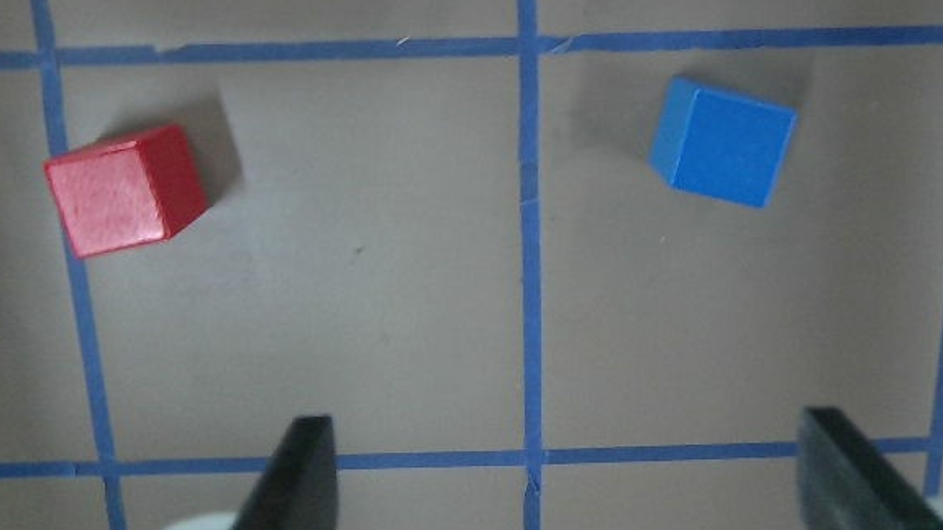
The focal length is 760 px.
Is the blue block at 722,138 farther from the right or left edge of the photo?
left
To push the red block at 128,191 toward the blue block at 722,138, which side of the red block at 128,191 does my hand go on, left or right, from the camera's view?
left
